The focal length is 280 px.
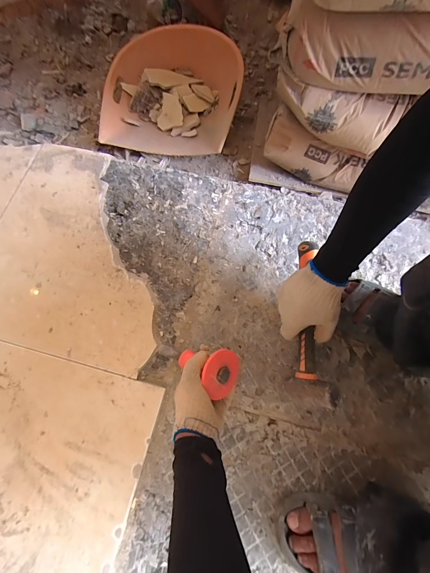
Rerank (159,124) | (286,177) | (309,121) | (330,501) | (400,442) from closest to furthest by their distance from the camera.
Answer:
1. (330,501)
2. (400,442)
3. (309,121)
4. (286,177)
5. (159,124)

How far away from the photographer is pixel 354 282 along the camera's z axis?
56.0 cm

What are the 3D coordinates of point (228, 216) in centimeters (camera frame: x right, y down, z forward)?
(3.2, -16.3, 65.7)

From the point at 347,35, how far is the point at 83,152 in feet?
2.04

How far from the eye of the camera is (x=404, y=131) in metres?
0.33

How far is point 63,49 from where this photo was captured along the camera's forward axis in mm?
1060

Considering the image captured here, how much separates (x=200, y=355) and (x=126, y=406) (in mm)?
196

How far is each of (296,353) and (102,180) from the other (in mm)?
614

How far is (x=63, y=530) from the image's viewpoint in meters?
0.47

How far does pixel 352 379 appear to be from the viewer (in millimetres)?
540

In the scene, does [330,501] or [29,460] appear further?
[29,460]

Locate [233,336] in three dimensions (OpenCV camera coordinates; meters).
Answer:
(0.038, 0.102, 0.570)

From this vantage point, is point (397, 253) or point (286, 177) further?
point (286, 177)

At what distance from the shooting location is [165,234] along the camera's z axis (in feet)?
2.14

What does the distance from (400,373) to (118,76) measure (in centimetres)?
109.8

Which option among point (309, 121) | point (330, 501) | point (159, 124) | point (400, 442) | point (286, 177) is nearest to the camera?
point (330, 501)

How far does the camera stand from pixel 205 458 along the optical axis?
33.2 cm

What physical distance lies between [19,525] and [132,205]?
65.0 cm

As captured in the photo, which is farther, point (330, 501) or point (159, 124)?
point (159, 124)

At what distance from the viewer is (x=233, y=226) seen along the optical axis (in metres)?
0.65

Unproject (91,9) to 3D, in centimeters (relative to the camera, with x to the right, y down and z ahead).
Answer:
(-49.3, -110.3, 111.4)

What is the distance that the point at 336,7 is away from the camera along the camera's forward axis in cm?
39.6

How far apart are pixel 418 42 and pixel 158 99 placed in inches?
28.25
